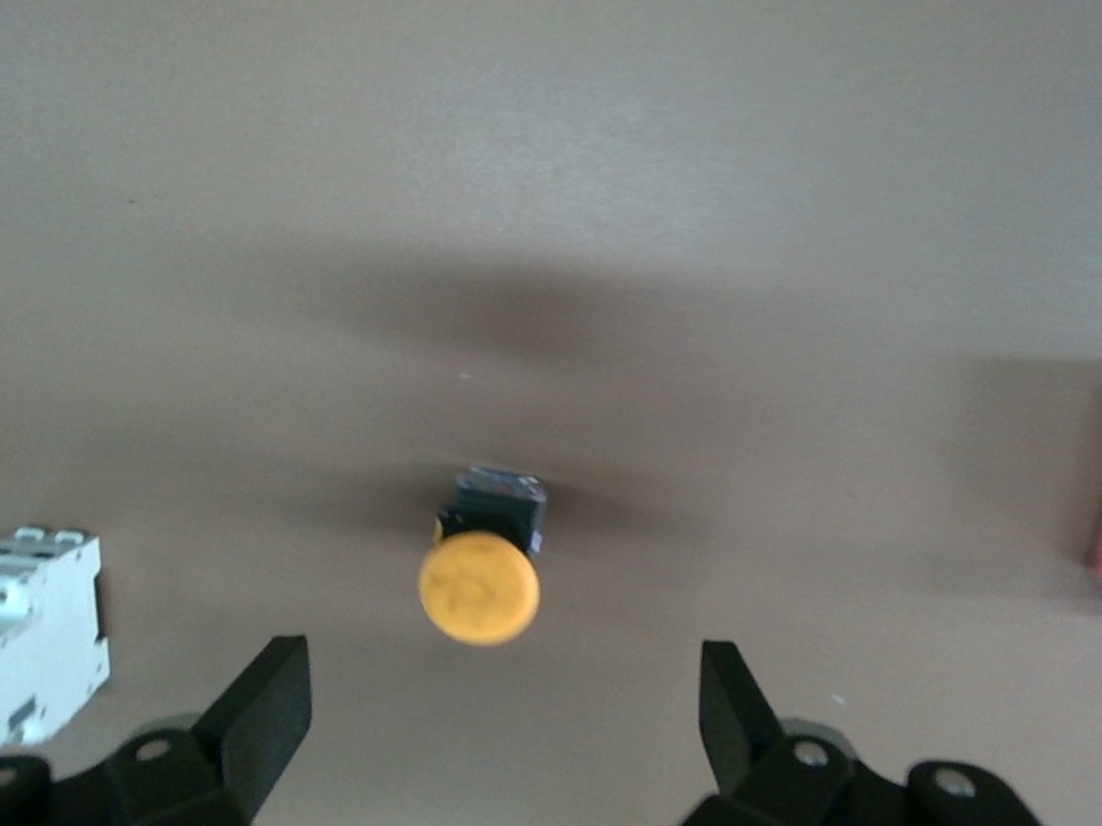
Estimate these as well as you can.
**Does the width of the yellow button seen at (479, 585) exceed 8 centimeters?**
No.

